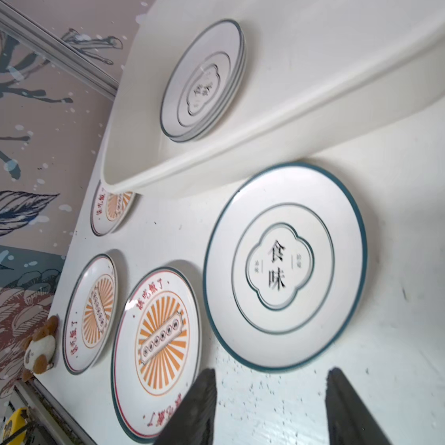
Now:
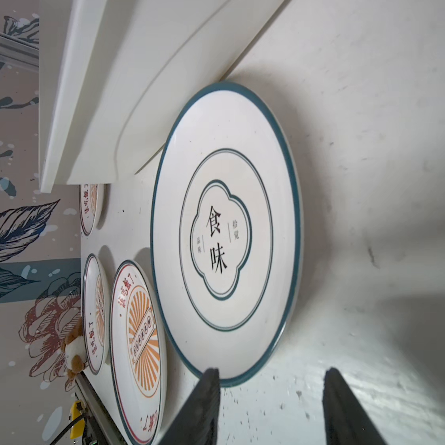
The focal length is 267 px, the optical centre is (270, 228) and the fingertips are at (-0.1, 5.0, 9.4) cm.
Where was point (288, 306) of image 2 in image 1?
[351, 315]
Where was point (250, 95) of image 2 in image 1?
[337, 180]
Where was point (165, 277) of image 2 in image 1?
[214, 286]
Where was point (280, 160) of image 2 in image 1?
[354, 224]
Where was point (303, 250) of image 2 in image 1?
[365, 284]
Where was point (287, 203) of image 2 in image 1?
[352, 252]
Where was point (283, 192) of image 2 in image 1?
[349, 244]
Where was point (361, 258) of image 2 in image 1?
[397, 294]
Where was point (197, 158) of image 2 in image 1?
[268, 203]
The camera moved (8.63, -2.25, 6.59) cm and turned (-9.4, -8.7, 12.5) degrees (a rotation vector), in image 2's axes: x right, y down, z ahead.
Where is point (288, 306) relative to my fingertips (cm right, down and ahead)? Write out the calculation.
Match in image 1: (351, 315)
Lens distortion: small
Without the rotation = (351, 315) rotated by (9.4, 8.7, -12.5) degrees = (407, 248)
Disparity in x = 407 - 288 = 119 px
Pixels from centre = 407 - 270 = 137 px
Depth = (focal length * move right - pixels from centre * move ahead) / disparity = (267 * 8.63 - 137 * 6.59) / 119 = (2304.21 - 902.83) / 119 = 1401.38 / 119 = 11.8 cm
Right of the camera ≈ 0.8 cm
Down from the camera ≈ 3.2 cm
Offset = (right, down, depth) - fingertips = (0.8, 3.2, 11.8) - (-0.1, 5.0, 9.4) = (0.9, -1.8, 2.4) cm
Between the fingers? no
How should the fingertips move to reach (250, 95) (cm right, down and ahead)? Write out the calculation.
Match in image 1: (337, 180)
Lens distortion: small
Without the rotation = (337, 180) rotated by (9.4, 8.7, -12.5) degrees = (368, 110)
Disparity in x = 368 - 250 = 118 px
Pixels from centre = 368 - 270 = 98 px
Depth = (focal length * move right - pixels from centre * move ahead) / disparity = (267 * 8.63 - 98 * 6.59) / 118 = (2304.21 - 645.82) / 118 = 1658.39 / 118 = 14.1 cm
Right of the camera ≈ -1.1 cm
Down from the camera ≈ -6.5 cm
Offset = (right, down, depth) - fingertips = (-1.1, -6.5, 14.1) - (-0.1, 5.0, 9.4) = (-1.0, -11.5, 4.7) cm
Between the fingers? no
